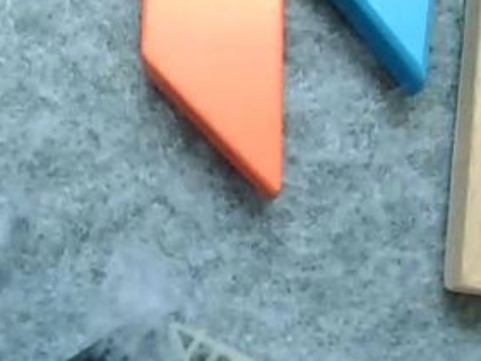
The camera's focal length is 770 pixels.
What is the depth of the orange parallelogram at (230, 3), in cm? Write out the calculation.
Real size ≈ 2.4 cm
Endpoints: (144, 3), (283, 3)
Size in pixels = 283 - 144 = 139 px
Distance from the camera = focal length · real size / size in pixels = 770 · 2.4 / 139 = 13.3 cm
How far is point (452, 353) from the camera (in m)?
0.138
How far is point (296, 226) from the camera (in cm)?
14.0
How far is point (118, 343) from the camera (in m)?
0.131
